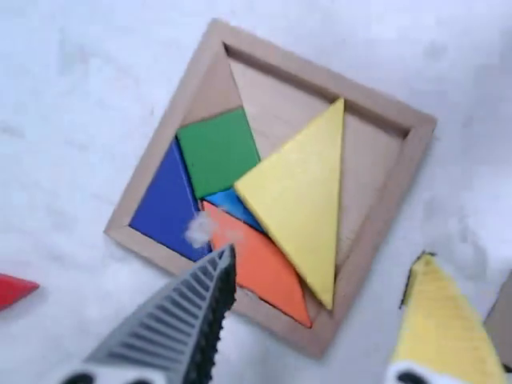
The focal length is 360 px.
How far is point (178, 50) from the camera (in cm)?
17.0
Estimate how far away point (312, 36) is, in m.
0.17
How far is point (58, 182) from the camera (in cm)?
16.5
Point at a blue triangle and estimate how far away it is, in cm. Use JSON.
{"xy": [165, 204], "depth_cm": 16.7}
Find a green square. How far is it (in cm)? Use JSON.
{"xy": [218, 150], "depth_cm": 16.5}
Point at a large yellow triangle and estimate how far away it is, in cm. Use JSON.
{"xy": [299, 201], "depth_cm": 16.0}
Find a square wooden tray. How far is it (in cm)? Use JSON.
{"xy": [415, 152], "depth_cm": 15.9}
